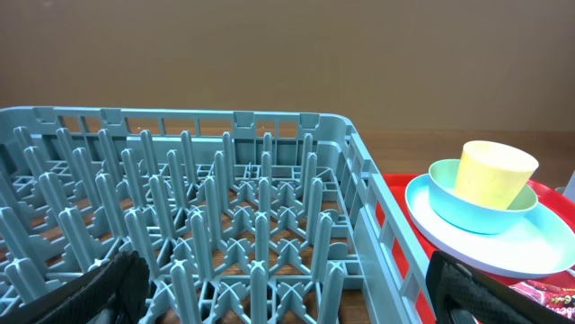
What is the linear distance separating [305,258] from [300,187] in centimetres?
11.7

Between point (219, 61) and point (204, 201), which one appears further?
point (219, 61)

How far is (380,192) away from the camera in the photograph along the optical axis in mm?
261

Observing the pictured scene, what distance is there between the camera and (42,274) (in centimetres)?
26.7

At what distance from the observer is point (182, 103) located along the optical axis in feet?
1.904

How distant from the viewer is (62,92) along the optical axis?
0.558 metres

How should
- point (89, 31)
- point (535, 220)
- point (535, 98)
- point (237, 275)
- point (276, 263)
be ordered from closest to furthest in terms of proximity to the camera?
point (237, 275) < point (276, 263) < point (535, 220) < point (89, 31) < point (535, 98)

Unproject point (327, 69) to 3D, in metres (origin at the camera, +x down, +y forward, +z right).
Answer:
(-0.177, 0.559, 0.075)

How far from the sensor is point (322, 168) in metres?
0.437

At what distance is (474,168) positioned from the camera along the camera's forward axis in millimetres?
333

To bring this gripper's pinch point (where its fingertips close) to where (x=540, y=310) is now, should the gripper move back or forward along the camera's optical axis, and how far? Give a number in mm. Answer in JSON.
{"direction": "back", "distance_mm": 37}

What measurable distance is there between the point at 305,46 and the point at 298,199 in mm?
297

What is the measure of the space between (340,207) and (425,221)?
0.341ft

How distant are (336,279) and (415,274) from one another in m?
0.053

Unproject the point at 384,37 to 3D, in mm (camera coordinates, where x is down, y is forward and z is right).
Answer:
(-229, 533, 177)

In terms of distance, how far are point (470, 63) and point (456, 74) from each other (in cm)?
3.0

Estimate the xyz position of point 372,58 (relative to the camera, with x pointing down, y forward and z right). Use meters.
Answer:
(-0.196, 0.552, 0.160)

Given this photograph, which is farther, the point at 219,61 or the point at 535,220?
the point at 219,61

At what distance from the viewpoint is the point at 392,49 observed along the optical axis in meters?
0.545

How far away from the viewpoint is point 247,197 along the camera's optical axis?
0.379m

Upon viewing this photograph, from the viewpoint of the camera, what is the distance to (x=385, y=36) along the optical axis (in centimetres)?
53.2

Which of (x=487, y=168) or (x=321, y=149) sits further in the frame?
(x=321, y=149)

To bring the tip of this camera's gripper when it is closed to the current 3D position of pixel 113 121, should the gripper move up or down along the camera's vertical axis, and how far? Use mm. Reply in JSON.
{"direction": "up", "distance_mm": 93}

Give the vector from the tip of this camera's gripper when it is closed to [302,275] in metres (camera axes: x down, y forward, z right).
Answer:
(0.071, 0.173, 0.014)

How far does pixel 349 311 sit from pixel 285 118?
0.256 m

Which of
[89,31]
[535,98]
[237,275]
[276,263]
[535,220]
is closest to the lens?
[237,275]

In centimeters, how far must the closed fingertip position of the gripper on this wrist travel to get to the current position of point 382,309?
18.0
